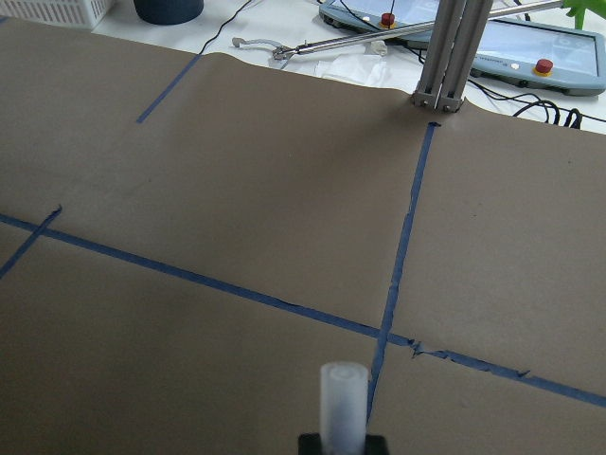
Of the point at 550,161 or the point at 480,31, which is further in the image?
the point at 550,161

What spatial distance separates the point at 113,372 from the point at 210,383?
90 mm

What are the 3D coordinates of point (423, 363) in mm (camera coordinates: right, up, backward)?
(111, -128, -407)

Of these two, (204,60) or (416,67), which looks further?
(416,67)

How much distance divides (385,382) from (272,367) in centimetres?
10.4

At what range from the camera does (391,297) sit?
0.451m

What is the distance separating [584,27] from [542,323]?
873 mm

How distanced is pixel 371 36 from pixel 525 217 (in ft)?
1.844

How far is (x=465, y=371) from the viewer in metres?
0.403

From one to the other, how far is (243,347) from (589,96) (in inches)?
32.63

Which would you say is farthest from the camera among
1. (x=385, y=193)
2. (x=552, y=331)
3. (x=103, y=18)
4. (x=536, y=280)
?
(x=103, y=18)

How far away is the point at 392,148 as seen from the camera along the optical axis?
1.949 feet

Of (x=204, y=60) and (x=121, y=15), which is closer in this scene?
(x=204, y=60)

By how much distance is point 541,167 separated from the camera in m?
0.573

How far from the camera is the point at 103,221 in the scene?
0.509 metres

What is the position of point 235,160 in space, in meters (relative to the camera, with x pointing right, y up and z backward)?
(-0.090, 0.086, -0.575)

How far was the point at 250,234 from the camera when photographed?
0.500m

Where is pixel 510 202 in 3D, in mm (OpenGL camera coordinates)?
(252, 29, -535)

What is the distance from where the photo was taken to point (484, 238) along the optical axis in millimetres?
500

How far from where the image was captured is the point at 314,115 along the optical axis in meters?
0.637

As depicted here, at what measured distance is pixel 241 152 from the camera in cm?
58.6

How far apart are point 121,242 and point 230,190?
0.140 m

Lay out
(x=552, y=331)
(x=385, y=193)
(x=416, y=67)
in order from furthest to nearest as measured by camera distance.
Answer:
(x=416, y=67), (x=385, y=193), (x=552, y=331)
